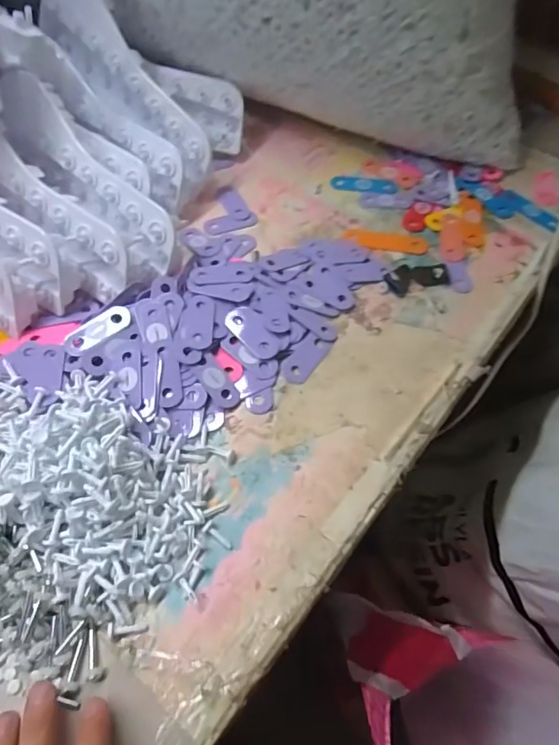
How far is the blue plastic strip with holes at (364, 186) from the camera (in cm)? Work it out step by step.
Opposite edges: (330, 182), (398, 188)
True size ≈ 7.8 cm
Size in pixels = √((398 - 330)² + (188 - 182)²) = 68 px
Focal length ≈ 470 px
Distance from the camera = focal length × true size / size in pixels = 470 × 7.8 / 68 = 53.9 cm
